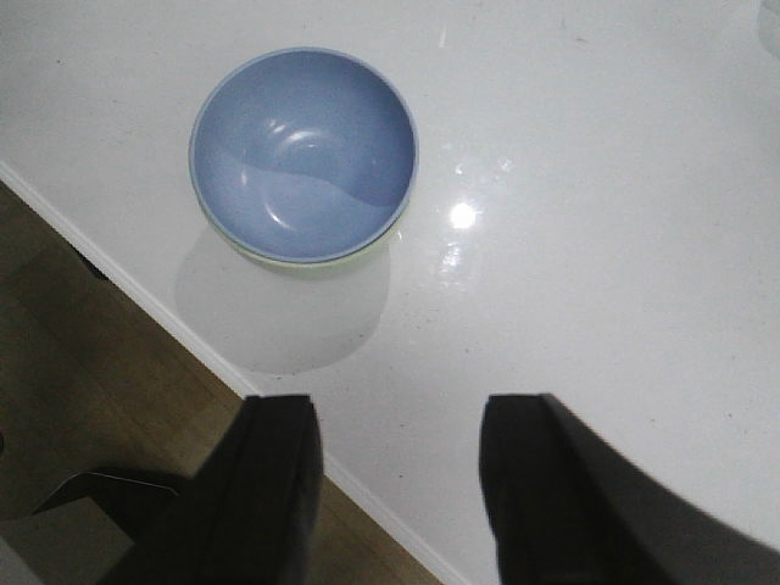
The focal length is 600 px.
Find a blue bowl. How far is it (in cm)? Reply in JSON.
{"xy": [305, 145], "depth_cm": 41.2}
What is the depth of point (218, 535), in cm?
7.8
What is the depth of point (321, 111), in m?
0.403
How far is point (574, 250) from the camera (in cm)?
42.2
